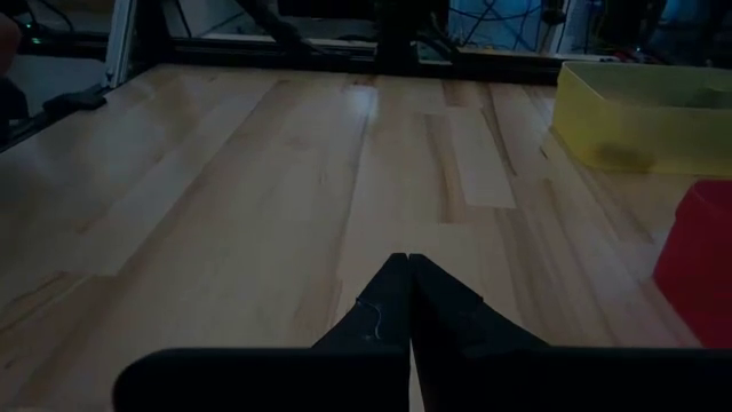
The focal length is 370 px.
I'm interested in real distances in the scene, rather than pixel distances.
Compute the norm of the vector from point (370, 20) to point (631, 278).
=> Best guess: 492 millimeters.
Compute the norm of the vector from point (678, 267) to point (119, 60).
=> Best guess: 617 millimeters.
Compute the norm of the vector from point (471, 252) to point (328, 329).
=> Best guess: 113 millimeters.
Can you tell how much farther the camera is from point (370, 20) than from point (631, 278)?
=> 321 millimeters farther.
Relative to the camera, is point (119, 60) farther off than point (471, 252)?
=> Yes
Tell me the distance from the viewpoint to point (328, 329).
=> That's 206 millimeters.
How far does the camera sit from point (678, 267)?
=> 216 millimeters or so.
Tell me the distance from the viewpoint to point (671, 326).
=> About 213 millimeters from the camera.
